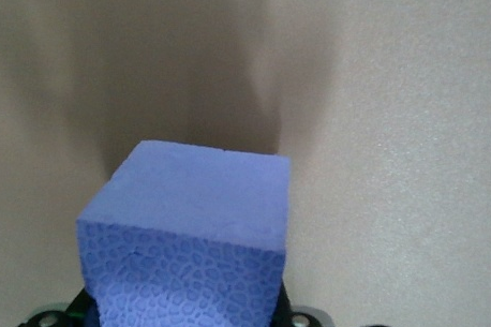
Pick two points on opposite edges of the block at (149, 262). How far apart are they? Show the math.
True size: about 5.6 cm
Opposite edges: (79, 254), (280, 279)
Size in pixels = sqrt((280 - 79)^2 + (279 - 254)^2) = 203 px
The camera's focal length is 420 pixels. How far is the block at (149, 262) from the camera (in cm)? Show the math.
Distance = focal length * true size / size in pixels = 420 * 5.6 / 203 = 11.6 cm
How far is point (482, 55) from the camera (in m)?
0.147
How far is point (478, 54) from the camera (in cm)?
14.7
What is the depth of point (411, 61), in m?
0.152
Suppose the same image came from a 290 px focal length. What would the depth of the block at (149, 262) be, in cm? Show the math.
Distance = focal length * true size / size in pixels = 290 * 5.6 / 203 = 8.0 cm
